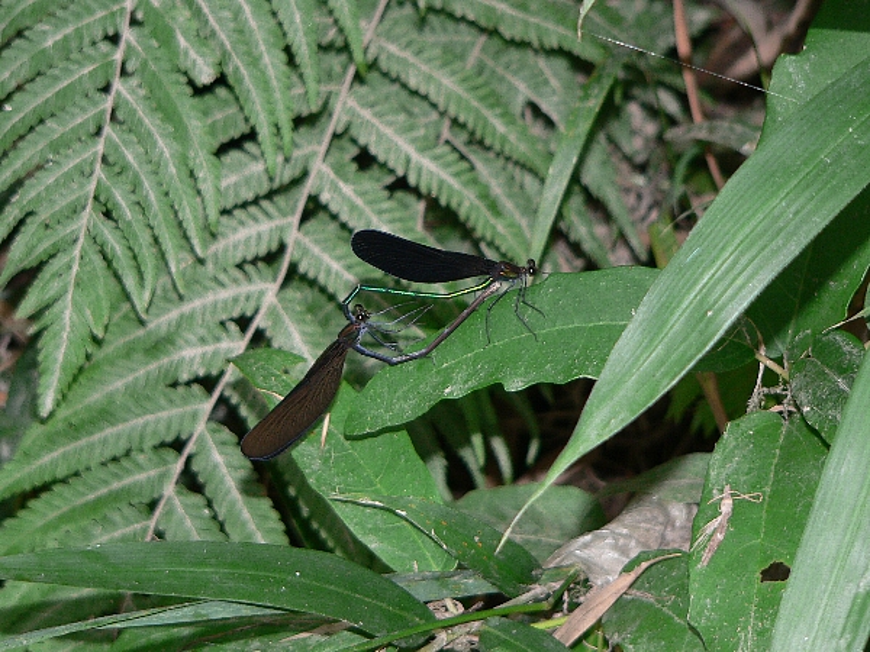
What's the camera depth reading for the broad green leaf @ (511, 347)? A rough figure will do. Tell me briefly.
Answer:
Approximately 0.30 metres.
